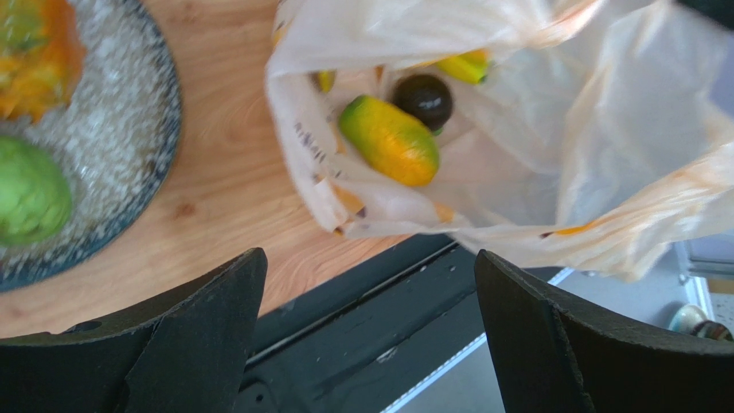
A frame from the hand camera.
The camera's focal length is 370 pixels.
Of the green fruit at x=31, y=191 and pixel x=67, y=301, the one in front from the camera's view is the green fruit at x=31, y=191.
Pixel x=610, y=29 sits 265 mm from the camera.
distance from the green fruit at x=31, y=191 to pixel x=67, y=301 is roughly 108 mm
The dark round fruit at x=424, y=96 is at a depth of 343 mm.
